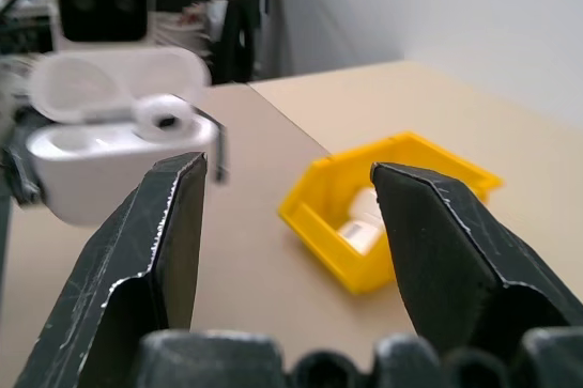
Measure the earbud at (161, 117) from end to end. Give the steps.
Physical size ~ 1.9 cm
Edge pixels: (135, 121), (193, 114)
Size in pixels = sqrt((193 - 135)**2 + (121 - 114)**2) = 58 px
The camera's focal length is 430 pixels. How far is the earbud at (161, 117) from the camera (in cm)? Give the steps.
Depth = focal length * physical size / size in pixels = 430 * 1.9 / 58 = 14.1 cm
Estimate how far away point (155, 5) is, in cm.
20.5
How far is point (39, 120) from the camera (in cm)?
14.3
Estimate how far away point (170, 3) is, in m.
0.21
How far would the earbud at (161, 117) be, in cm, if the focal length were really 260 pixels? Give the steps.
Depth = focal length * physical size / size in pixels = 260 * 1.9 / 58 = 8.5 cm
